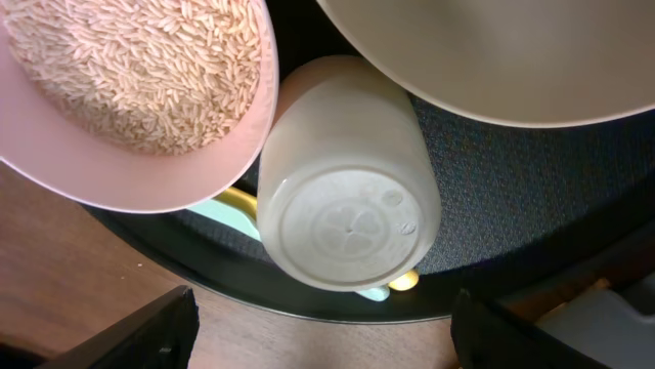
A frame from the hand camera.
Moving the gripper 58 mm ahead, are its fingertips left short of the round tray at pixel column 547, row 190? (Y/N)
Y

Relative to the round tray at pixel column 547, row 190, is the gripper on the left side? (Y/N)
Y

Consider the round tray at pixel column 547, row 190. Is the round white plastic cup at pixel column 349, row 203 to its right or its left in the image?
left

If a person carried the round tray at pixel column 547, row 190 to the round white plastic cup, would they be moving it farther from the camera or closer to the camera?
closer

